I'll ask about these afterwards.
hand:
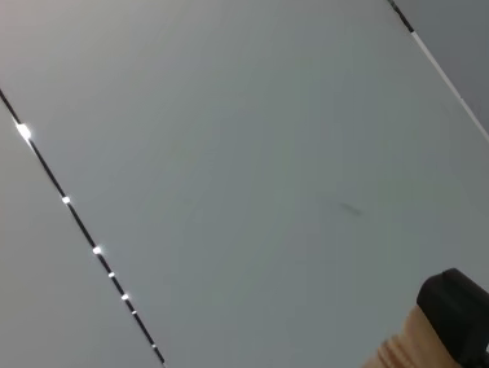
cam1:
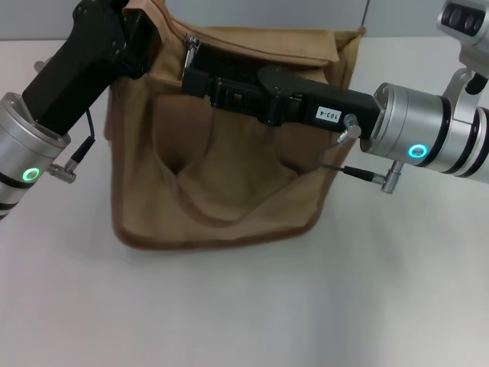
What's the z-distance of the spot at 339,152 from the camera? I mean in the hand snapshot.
approx. 79.1 cm
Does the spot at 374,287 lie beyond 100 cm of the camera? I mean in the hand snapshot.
no
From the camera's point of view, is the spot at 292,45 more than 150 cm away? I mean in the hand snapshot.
no
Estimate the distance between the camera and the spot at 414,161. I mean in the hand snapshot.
approx. 78.9 cm
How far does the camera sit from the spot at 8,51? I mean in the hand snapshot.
approx. 81.2 cm
